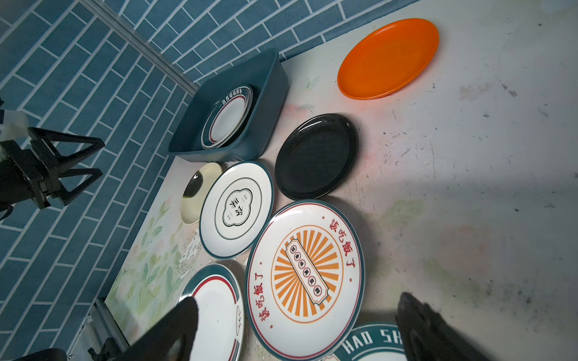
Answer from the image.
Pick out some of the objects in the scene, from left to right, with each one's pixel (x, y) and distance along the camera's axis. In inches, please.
- white plate: [191, 208], 19.7 in
- white plate: [215, 290], 14.1 in
- white plate: [228, 115], 22.1 in
- white plate: [237, 208], 15.8 in
- blue plastic bin: [264, 71], 20.2 in
- white plate: [305, 282], 10.3 in
- black plate: [318, 155], 13.3 in
- white plate: [372, 341], 7.7 in
- orange plate: [391, 57], 13.4 in

